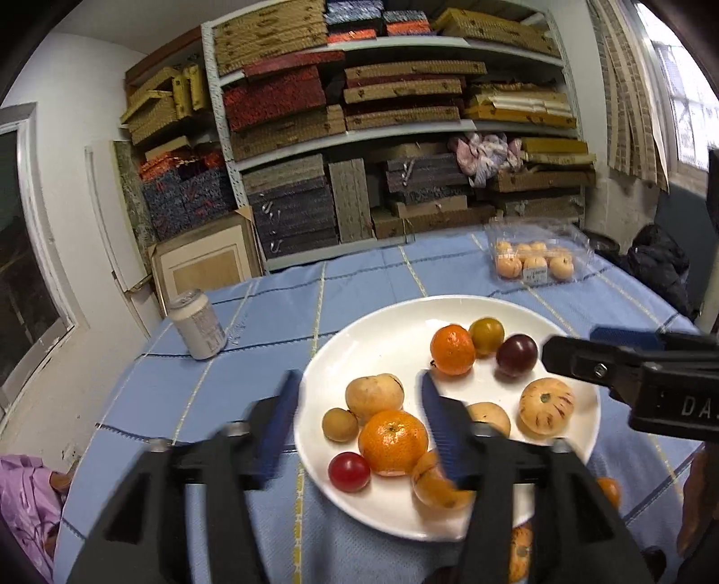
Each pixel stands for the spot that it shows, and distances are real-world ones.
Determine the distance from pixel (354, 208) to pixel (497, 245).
Approximately 96.5cm.
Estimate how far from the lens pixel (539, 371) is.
Approximately 21.8cm.
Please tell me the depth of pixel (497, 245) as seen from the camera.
Approximately 39.1cm.
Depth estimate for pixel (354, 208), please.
Approximately 125.1cm.
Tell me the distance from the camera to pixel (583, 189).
Approximately 109.8cm.
